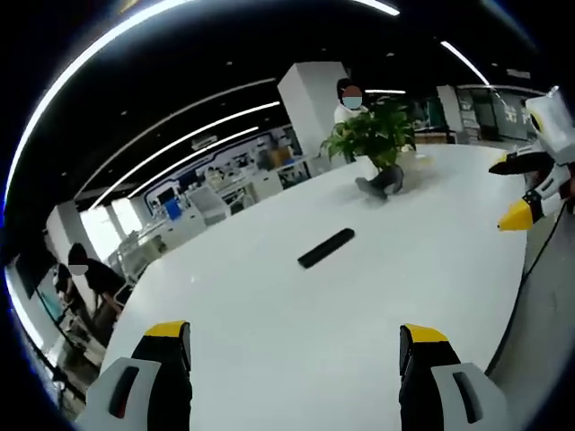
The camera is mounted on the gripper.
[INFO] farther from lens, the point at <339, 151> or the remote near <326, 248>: The point at <339, 151>.
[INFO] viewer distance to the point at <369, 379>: 156 mm.
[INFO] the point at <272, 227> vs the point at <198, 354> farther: The point at <272, 227>.
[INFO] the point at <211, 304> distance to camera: 390 mm.
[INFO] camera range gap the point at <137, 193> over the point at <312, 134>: 1103 mm.
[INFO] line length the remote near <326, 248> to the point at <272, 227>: 304 mm.
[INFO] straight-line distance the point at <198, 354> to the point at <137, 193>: 5806 mm.
